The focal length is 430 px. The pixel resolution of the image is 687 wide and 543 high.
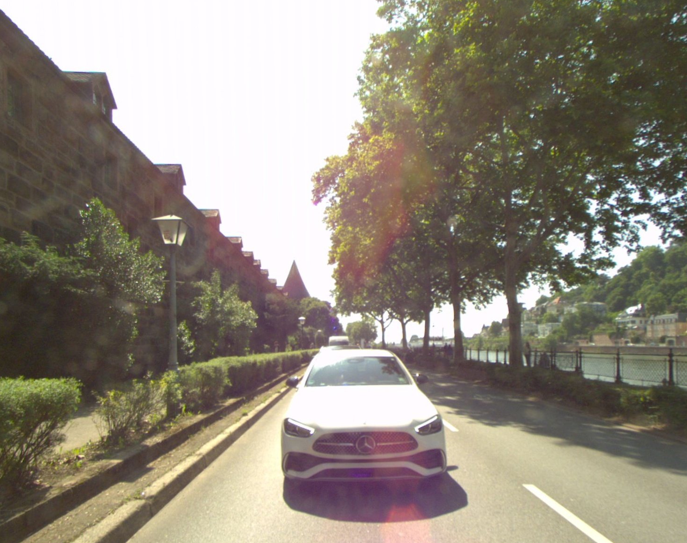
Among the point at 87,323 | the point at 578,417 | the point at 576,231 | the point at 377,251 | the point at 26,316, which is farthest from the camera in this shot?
the point at 377,251

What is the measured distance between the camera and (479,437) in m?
7.20

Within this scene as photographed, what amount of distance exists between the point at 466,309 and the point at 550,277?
2559cm

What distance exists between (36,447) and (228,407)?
5487 millimetres

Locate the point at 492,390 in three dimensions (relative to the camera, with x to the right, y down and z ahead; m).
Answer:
(5.47, 4.39, 15.25)

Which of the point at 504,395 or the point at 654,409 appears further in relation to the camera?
the point at 504,395

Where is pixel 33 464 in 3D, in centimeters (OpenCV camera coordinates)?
(-252, 156, 321)

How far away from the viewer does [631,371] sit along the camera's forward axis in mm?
14691

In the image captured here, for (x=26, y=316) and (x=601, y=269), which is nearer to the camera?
(x=26, y=316)

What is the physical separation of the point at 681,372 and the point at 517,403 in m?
4.98

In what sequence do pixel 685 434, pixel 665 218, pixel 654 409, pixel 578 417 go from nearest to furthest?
pixel 685 434
pixel 654 409
pixel 578 417
pixel 665 218

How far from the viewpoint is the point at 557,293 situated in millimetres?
29594

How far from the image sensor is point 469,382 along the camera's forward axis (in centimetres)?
1821

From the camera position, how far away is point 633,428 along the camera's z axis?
7.96 m

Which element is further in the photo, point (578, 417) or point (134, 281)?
point (134, 281)

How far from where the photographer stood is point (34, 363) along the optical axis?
8.38 metres

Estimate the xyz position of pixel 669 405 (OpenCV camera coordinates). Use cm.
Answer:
(589, 243, 745)

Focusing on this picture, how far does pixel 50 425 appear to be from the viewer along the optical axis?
3377 mm

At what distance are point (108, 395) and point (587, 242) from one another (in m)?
24.8

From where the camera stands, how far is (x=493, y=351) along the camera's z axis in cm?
3434

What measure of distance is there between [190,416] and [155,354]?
39.2 ft

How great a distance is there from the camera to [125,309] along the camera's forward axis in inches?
463

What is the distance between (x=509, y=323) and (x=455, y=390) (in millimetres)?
6142
